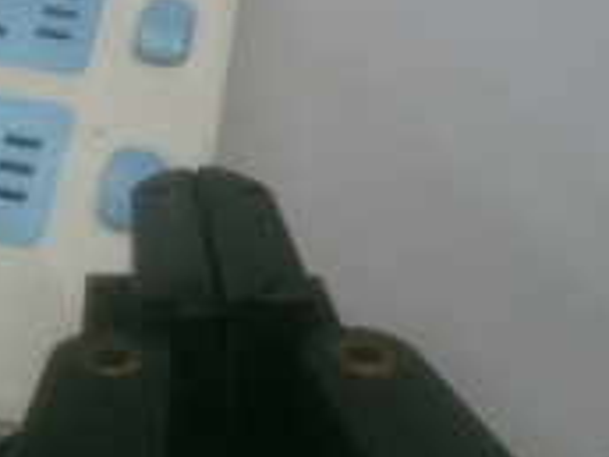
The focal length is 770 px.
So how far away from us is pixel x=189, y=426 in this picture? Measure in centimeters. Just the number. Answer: 8.2
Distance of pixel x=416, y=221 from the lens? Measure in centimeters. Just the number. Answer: 20.6
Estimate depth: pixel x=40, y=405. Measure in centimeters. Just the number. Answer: 6.4
